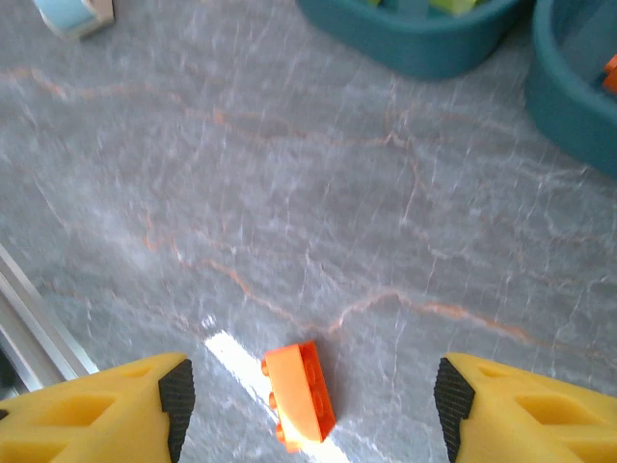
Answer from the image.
(1) How far away from the viewer does the surface at x=184, y=254 sit? (in centimeters) Tell me briefly.
Solution: Roughly 25.4 centimetres from the viewpoint.
(2) For this image, determine the depth of the surface at x=505, y=259. (in centimeters) Tell me briefly.
Solution: Looks like 20.2 centimetres.
(3) What distance is there between the surface at x=335, y=428 and the surface at x=98, y=269? (in centimeters) Tell me briefly.
Solution: That's roughly 19.6 centimetres.
(4) How much distance separates the camera from the surface at x=495, y=425? (in centimeters) Tell me briefly.
Solution: The camera is 6.6 centimetres from the surface at x=495, y=425.
(5) How far is the surface at x=32, y=36 from me, looking through this camera? (in centimeters) Tell me briefly.
Solution: 33.8 centimetres from the camera.
(6) If you measured from the camera, would the surface at x=98, y=269 or the surface at x=418, y=275 be closer? Tell me briefly.
Solution: It looks like the surface at x=418, y=275 is nearer.
